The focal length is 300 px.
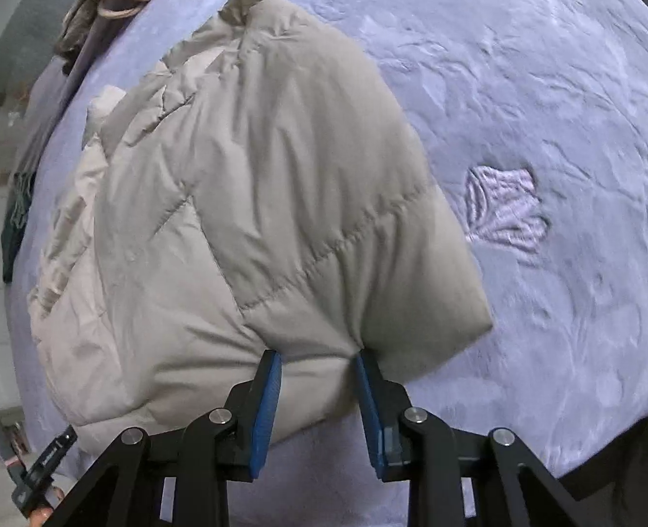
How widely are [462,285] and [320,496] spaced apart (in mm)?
133

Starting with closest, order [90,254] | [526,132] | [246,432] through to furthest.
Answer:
[246,432] < [526,132] < [90,254]

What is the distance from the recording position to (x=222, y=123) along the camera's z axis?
0.110 metres

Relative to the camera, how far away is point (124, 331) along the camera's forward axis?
0.415ft

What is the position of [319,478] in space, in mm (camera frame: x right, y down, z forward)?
(-2, 112, 129)

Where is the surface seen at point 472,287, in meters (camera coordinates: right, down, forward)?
(0.048, 0.007, 0.089)

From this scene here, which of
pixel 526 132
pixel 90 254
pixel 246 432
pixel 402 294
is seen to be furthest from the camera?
pixel 90 254

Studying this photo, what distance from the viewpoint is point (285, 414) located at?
0.363 feet

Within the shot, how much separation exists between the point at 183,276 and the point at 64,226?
17.6cm

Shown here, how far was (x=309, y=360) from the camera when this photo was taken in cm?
11.0

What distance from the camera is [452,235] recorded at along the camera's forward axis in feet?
0.291

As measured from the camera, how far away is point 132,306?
123 millimetres

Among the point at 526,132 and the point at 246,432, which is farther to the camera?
the point at 526,132

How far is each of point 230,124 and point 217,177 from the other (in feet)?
0.078

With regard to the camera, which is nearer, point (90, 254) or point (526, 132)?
point (526, 132)

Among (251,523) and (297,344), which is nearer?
(297,344)

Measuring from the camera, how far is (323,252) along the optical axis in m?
0.100

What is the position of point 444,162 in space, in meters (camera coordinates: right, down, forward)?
(0.062, -0.053, 0.141)

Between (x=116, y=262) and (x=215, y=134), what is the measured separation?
90 mm

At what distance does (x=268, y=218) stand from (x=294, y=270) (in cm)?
2.0

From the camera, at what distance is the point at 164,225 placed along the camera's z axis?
0.118 metres

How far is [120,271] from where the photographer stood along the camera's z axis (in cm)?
13.3

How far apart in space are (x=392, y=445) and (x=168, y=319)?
9.6 centimetres
